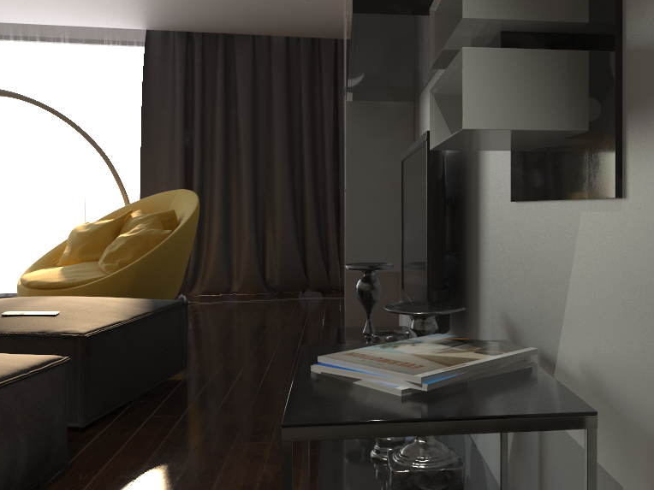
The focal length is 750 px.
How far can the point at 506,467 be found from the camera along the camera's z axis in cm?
165

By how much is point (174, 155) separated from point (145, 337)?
412 cm

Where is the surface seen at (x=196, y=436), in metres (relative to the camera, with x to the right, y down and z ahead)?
(-0.48, 0.72, 2.96)

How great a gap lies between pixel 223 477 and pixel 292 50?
5654 mm

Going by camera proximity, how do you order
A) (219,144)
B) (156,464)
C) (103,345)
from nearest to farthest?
(156,464)
(103,345)
(219,144)

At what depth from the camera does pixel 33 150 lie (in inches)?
300

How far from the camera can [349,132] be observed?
13.9 feet

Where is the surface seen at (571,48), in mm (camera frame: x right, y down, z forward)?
(428, -347, 1270)

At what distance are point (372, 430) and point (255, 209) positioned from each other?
656 centimetres

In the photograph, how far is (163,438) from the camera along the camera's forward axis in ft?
9.70

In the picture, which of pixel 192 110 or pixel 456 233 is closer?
pixel 456 233

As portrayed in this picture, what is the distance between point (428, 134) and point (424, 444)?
38.1 inches

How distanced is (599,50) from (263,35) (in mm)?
6639

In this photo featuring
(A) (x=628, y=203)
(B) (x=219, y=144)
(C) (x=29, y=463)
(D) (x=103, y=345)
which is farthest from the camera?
(B) (x=219, y=144)

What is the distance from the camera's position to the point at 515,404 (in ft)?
3.63

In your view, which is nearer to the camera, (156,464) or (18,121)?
(156,464)

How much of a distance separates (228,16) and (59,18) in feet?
4.87

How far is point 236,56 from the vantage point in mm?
7369

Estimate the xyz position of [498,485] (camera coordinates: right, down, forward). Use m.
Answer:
(0.46, 0.65, 2.01)

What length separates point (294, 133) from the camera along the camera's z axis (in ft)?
24.8

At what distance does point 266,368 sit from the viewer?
4152 mm

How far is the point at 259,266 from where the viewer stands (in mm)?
7684

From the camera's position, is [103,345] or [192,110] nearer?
[103,345]
